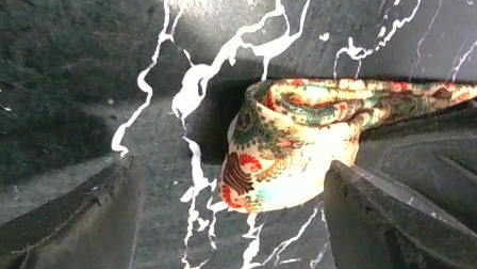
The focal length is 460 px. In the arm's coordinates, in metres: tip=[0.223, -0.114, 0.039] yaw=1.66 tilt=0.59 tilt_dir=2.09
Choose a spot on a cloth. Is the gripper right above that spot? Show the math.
Cloth: at (301, 122)
Going straight down, the gripper lands at: (193, 123)
Offset right in the picture ≈ 0.030 m
Offset up in the picture ≈ 0.004 m
Picture right, in the arm's axes = (cos(yaw), sin(yaw)) = (cos(1.66), sin(1.66)) = (-0.089, 0.996)
Picture up, in the arm's axes = (-sin(yaw), cos(yaw)) = (-0.996, -0.089)
Move = offset right * picture right + offset up * picture up = 0.030 * (-0.089, 0.996) + 0.004 * (-0.996, -0.089) = (-0.007, 0.030) m
Target = tip + move = (0.223, -0.114) + (-0.007, 0.030) = (0.216, -0.084) m
Distance to move = sqrt((-0.007)^2 + 0.030^2) = 0.031 m
Lined up (within 0.02 m)? 0.031 >= 0.02, so no
